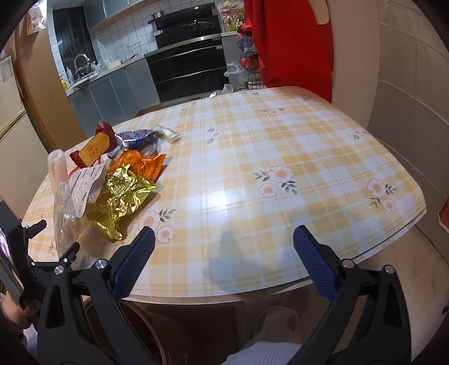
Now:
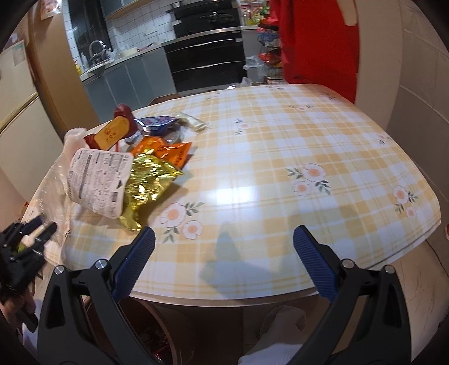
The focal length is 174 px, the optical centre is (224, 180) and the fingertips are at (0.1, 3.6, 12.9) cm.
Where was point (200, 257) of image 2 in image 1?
[172, 258]
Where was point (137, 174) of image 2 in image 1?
[116, 188]
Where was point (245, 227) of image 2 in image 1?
[212, 230]
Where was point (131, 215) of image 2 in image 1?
[113, 226]
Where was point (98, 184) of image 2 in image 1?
[82, 198]
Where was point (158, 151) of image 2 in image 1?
[136, 163]
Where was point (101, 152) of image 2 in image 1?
[84, 168]
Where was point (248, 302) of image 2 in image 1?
[219, 300]
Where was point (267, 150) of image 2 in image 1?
[236, 156]
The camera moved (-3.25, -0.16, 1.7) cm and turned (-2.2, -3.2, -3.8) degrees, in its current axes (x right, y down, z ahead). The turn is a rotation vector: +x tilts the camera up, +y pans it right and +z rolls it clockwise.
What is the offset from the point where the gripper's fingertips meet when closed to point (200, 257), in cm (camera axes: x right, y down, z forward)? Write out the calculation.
Match in image 1: (172, 258)
Lens distortion: too large to triangulate
Depth ≈ 18.4 cm
Right of the camera ≈ -2.8 cm
Down from the camera ≈ 8.8 cm
Offset = (right, down, depth) − fingertips = (-2.8, 8.8, 18.4) − (0.1, 3.6, 12.9) = (-2.9, 5.2, 5.5) cm
Between the fingers? no
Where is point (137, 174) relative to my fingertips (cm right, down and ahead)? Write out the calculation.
Match in image 1: (116, 188)
Lens distortion: too large to triangulate
Depth ≈ 24.9 cm
Right of the camera ≈ -13.8 cm
Down from the camera ≈ -0.9 cm
Offset = (right, down, depth) − fingertips = (-13.8, -0.9, 24.9) − (0.1, 3.6, 12.9) = (-13.9, -4.5, 12.0) cm
Between the fingers? no
